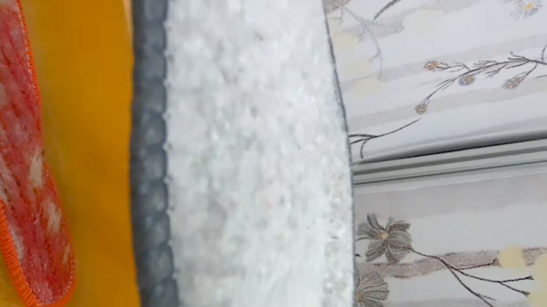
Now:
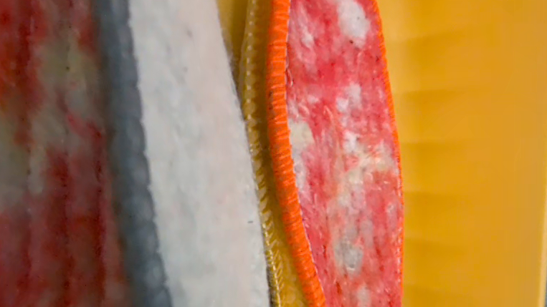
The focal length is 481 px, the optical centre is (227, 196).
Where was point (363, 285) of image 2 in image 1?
out of view
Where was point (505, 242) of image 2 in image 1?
[105, 54]
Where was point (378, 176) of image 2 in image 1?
out of view
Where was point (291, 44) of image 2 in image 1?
out of view
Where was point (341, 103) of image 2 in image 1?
out of view
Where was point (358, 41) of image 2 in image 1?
out of view
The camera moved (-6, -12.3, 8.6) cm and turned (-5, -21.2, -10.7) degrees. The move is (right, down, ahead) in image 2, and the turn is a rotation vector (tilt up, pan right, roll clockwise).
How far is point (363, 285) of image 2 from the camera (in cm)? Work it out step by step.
In image 1: out of view, so can't triangulate
Depth ≈ 17.9 cm
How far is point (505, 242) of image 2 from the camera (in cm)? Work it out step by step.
In image 1: (105, 54)
Lens distortion: small, but non-square pixels can throw off triangulation
Depth ≈ 19.2 cm
